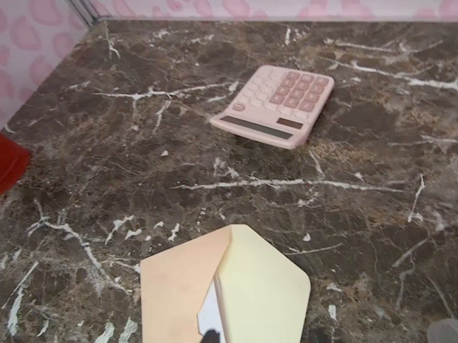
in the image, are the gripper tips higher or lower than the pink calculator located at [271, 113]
Lower

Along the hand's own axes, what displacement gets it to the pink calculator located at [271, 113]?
Right 1.6 centimeters; down 2.5 centimeters; forward 28.7 centimeters

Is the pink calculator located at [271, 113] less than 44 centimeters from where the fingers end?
Yes

